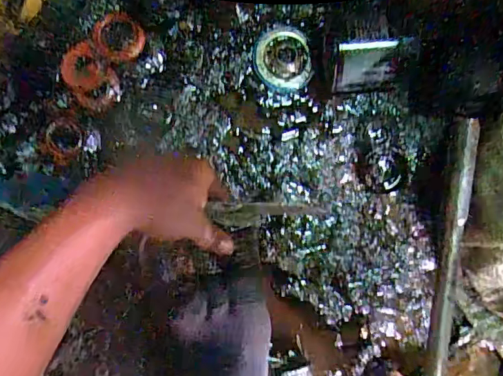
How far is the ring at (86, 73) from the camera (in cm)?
47.8
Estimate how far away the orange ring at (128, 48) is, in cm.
47.9
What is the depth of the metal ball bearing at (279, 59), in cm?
48.5
